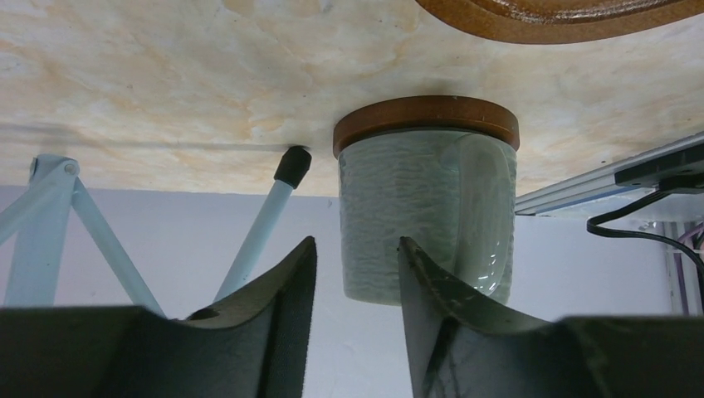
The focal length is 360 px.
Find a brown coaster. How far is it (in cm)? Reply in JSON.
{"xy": [426, 111], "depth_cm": 16.8}
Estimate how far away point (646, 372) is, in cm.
3.1
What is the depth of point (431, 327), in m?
0.08
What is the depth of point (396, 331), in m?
0.44
